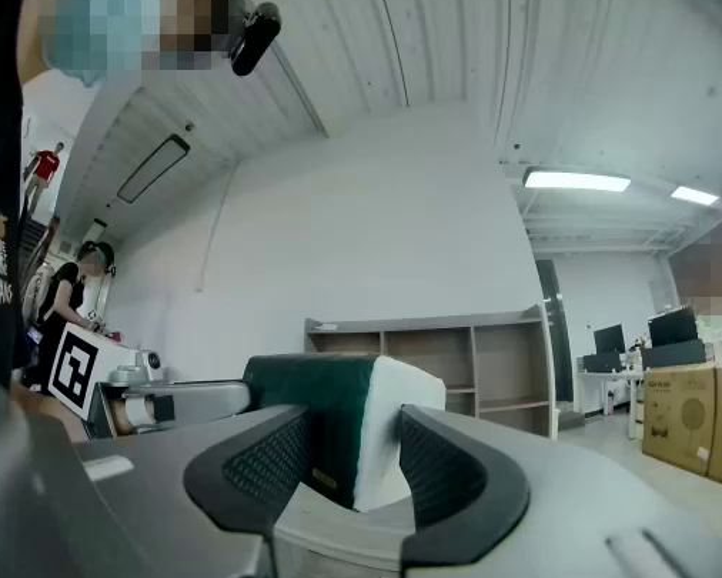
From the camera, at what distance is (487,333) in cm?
74.6

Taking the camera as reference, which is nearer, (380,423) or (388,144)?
(380,423)

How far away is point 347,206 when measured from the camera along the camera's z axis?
1131mm

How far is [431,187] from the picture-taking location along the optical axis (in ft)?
3.374

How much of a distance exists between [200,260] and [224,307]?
547mm

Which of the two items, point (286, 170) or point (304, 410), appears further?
point (286, 170)

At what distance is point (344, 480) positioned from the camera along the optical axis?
0.264 feet

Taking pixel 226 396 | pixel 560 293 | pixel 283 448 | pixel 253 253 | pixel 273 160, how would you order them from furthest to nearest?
pixel 560 293 > pixel 273 160 > pixel 253 253 > pixel 226 396 > pixel 283 448

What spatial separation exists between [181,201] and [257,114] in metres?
1.323

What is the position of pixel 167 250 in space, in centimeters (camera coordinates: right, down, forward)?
(-181.5, -38.7, 162.1)

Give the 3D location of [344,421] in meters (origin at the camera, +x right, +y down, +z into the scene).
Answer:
(-0.008, 0.062, 0.091)

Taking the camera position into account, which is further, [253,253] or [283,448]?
[253,253]

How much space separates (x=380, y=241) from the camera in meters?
1.000

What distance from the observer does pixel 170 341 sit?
4.003ft

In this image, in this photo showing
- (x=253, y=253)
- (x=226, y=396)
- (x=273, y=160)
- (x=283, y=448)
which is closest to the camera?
(x=283, y=448)

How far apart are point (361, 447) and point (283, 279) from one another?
108.8 cm

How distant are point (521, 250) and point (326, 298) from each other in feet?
2.943

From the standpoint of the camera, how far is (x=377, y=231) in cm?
102.3

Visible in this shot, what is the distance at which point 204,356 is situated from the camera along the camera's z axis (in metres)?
1.083

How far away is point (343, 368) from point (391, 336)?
73.8 centimetres

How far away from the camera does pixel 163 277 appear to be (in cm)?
150.0

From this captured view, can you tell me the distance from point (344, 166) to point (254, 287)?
909mm

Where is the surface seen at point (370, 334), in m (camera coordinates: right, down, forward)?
(0.035, 0.172, 0.799)
